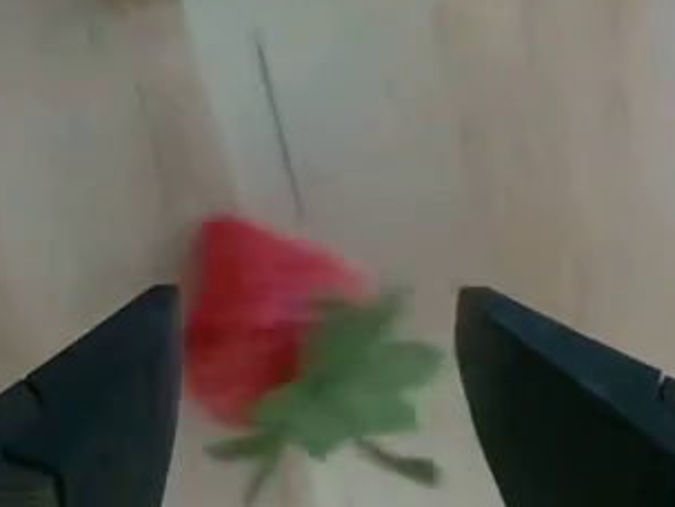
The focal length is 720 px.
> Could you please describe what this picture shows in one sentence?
A slightly blurry close-up shows a red strawberry with green leaves on a pale wood-like surface, between two dark gripper fingers.
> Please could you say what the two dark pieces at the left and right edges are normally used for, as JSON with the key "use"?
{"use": "gripping and holding objects"}
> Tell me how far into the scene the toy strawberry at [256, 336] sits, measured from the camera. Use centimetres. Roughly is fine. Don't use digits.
Thirteen centimetres.
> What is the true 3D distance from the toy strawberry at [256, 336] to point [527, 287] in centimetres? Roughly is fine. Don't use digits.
Five centimetres.
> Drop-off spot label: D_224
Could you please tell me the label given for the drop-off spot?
The drop-off spot is labelled D_224.
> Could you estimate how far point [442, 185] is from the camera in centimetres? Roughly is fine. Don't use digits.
Fourteen centimetres.
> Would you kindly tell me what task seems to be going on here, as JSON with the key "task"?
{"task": "appears to be lining up to grasp the strawberry"}
